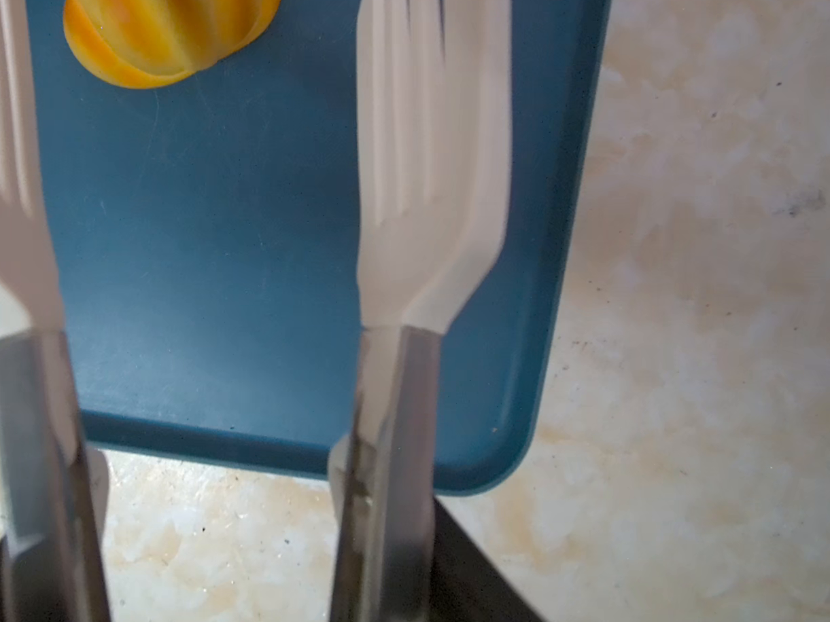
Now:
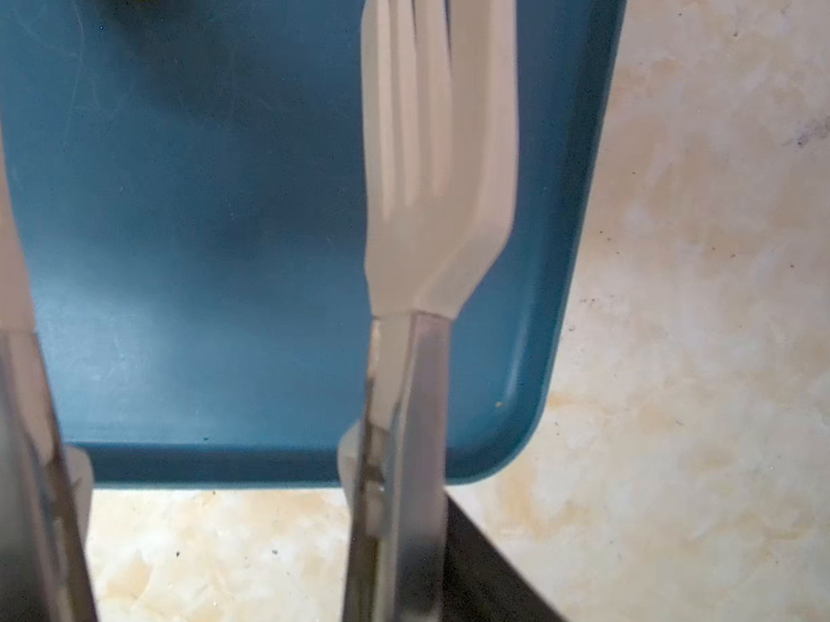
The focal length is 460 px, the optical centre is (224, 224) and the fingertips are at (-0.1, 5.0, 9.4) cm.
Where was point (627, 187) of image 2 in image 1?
[614, 243]
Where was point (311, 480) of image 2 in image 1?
[318, 473]
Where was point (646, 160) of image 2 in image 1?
[632, 221]
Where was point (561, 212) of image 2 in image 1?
[547, 259]
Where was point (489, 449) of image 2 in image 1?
[484, 469]
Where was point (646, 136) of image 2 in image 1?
[630, 200]
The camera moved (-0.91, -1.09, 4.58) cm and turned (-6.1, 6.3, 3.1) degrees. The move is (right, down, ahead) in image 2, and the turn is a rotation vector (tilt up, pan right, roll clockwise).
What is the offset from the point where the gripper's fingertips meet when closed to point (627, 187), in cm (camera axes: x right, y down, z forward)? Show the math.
In image 1: (614, 243)
Lens distortion: small
Corrected for the turn = (614, 243) rotated by (6.1, -6.3, -3.1) degrees = (534, 176)
Shift in x = 534 − 627 = -93 px
Pixels from centre = 534 − 224 = 310 px
Depth = (focal length × move right − pixels from centre × move ahead) ÷ shift = (460 × (-0.91) − 310 × 4.58) ÷ (-93) = (-418.6 − 1419.8) ÷ (-93) = -1838.4 ÷ (-93) = 19.8 cm
Right of the camera = (x − centre x) × depth ÷ focal length = (627 − 224) × 19.8 ÷ 460 = 17.3 cm
Down from the camera = (y − centre y) × depth ÷ focal length = (187 − 224) × 19.8 ÷ 460 = -1.6 cm
From the fingertips = (right, down, depth) − fingertips = (17.3, -1.6, 19.8) − (-0.1, 5.0, 9.4) = (17.4, -6.6, 10.4) cm
Between the fingers? no
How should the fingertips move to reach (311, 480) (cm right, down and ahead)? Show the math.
In image 1: (318, 473)
Lens distortion: small
Corrected for the turn = (318, 473) rotated by (6.1, -6.3, -3.1) degrees = (274, 406)
Shift in y = 406 − 480 = -74 px
Pixels from centre = 406 − 224 = 182 px
Depth = (focal length × move down − pixels from centre × move ahead) ÷ shift = (460 × (-1.09) − 182 × 4.58) ÷ (-74) = (-501.4 − 833.56) ÷ (-74) = -1334.96 ÷ (-74) = 18.0 cm
Right of the camera ≈ 3.4 cm
Down from the camera ≈ 9.4 cm
From the fingertips = (right, down, depth) − fingertips = (3.4, 9.4, 18.0) − (-0.1, 5.0, 9.4) = (3.5, 4.4, 8.6) cm
Between the fingers? no
